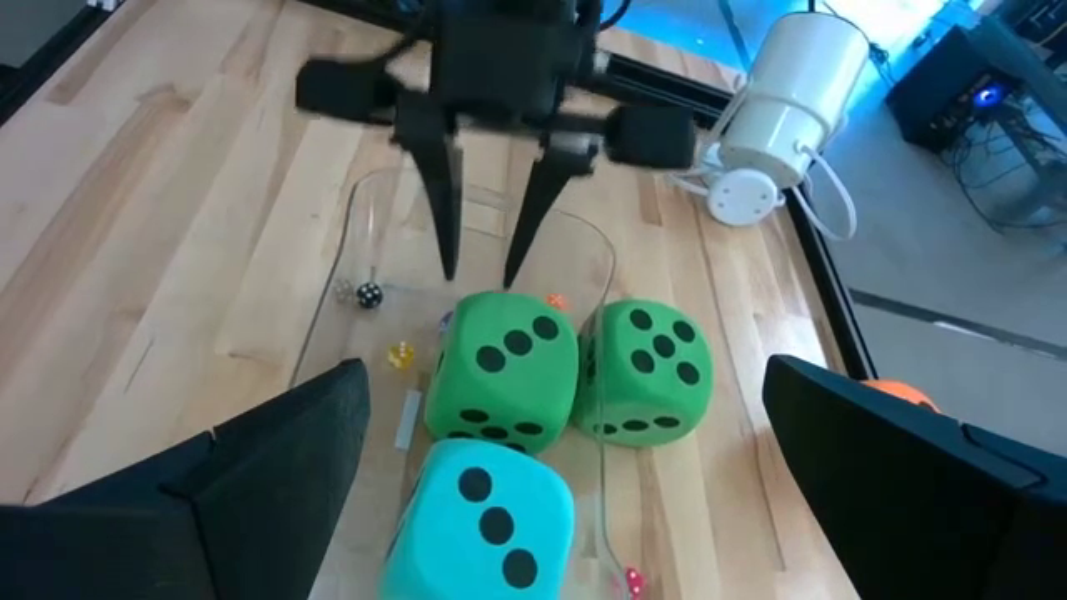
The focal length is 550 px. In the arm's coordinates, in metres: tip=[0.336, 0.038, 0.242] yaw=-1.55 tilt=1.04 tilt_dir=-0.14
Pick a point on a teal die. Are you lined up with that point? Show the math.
Teal die: pixel (484, 517)
Where the gripper would land, going straight down: (450, 570)
Offset right in the picture ≈ 0.013 m
Offset up in the picture ≈ 0.024 m
Picture right, in the arm's axes = (cos(yaw), sin(yaw)) = (cos(-1.55), sin(-1.55)) = (0.021, -1.000)
Picture up, in the arm's axes = (-sin(yaw), cos(yaw)) = (1.000, 0.021)
Move = offset right × picture right + offset up × picture up = 0.013 × (0.021, -1.000) + 0.024 × (1.000, 0.021) = (0.024, -0.012) m
New position = tip + move = (0.336, 0.038) + (0.024, -0.012) = (0.360, 0.026) m
Length of the move = √(0.024² + (-0.012)²) = 0.027 m
Lined up (within 0.02 m)? 0.027 ≥ 0.02, so no
